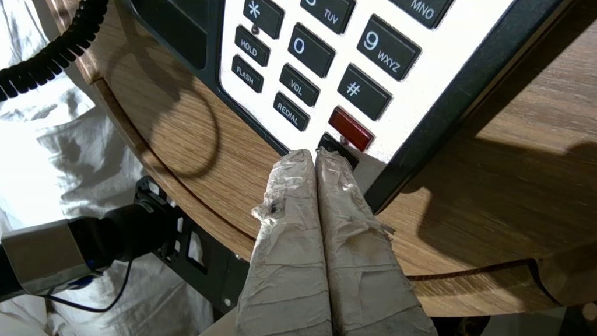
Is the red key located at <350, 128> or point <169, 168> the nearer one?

the red key located at <350, 128>

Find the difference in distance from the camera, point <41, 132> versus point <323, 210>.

489 millimetres

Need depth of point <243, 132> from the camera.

202 millimetres

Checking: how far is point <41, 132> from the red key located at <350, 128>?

651 millimetres

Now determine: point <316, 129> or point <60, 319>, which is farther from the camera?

point <60, 319>

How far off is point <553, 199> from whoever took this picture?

121 millimetres

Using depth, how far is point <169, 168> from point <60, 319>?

1261 millimetres

